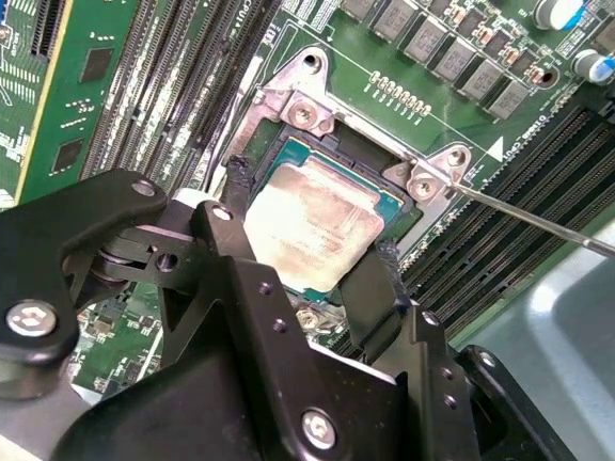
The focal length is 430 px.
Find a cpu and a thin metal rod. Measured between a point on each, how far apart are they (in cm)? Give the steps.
Cpu: at (311, 229), depth ≈ 14.5 cm
Thin metal rod: at (532, 219), depth ≈ 10.6 cm
Offset across the image ≈ 5.2 cm
Depth offset = 14.5 - 10.6 = 3.9 cm
Total distance = sqrt(offset across the image^2 + depth offset^2) = sqrt(5.2^2 + 3.9^2) = 6.5 cm
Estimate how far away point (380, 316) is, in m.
0.128
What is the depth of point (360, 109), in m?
0.130
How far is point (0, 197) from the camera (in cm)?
15.5
